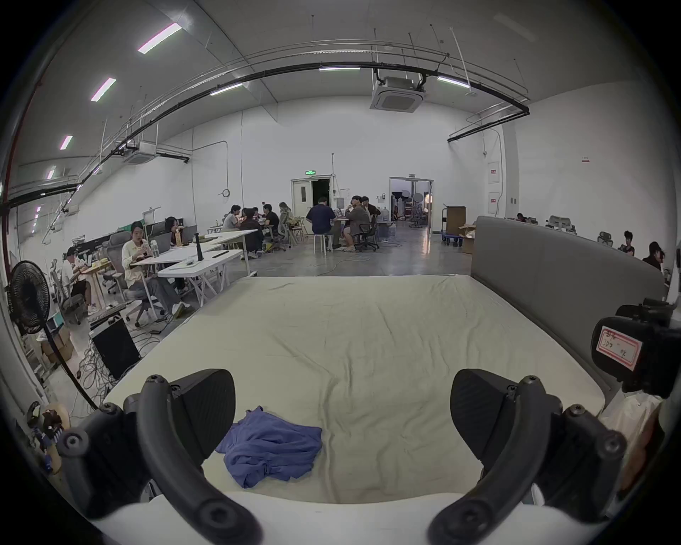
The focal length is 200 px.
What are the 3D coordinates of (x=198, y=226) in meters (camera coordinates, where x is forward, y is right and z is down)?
(7.084, -6.024, -1.959)

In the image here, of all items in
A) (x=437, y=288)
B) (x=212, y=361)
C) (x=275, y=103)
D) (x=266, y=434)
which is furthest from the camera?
(x=275, y=103)

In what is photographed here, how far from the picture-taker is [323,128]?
595.7 cm

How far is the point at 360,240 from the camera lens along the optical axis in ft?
15.866

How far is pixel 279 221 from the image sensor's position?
482.7cm

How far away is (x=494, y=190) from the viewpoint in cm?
584.0

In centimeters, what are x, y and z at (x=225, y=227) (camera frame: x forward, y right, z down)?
(416.1, -268.4, -106.1)

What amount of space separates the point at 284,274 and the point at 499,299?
114.52 inches

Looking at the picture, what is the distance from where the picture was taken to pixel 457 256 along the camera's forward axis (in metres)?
4.133

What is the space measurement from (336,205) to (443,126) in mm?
5275

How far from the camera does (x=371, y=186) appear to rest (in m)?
6.664

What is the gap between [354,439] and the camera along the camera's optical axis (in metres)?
0.408

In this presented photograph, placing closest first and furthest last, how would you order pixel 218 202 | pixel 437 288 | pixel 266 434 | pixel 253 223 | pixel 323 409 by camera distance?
pixel 266 434, pixel 323 409, pixel 437 288, pixel 253 223, pixel 218 202

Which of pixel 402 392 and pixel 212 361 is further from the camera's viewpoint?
pixel 212 361

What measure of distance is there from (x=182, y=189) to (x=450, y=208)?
10.189 metres

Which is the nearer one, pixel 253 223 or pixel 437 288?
pixel 437 288

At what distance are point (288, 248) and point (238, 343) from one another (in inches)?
181.12

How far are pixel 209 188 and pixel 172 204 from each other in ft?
7.583

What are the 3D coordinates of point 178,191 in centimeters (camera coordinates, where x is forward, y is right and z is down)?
(652.0, -708.4, -357.6)

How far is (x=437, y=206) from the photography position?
268.42 inches

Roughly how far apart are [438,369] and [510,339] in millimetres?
446

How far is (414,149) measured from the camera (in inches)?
242.15
